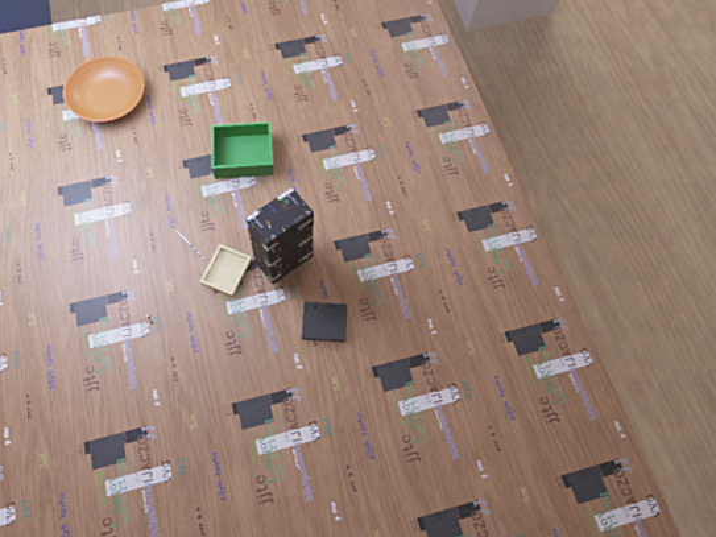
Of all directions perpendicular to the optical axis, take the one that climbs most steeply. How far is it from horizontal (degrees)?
22 deg.
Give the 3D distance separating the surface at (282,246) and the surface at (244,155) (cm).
26 centimeters.
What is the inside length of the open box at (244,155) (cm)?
9 centimeters.
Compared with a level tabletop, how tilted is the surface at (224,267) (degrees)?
0 deg.
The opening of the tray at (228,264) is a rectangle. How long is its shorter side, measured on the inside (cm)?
5 centimeters.
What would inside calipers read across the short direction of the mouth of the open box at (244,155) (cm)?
8 centimeters.
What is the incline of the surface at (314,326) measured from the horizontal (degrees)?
0 deg.
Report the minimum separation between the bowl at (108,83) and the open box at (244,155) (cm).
14 centimeters.
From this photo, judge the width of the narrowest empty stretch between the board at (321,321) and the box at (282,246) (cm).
5 centimeters.
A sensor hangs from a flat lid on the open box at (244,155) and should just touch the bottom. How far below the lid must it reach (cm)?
3 centimeters.
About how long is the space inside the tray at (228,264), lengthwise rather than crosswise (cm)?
6 centimeters.
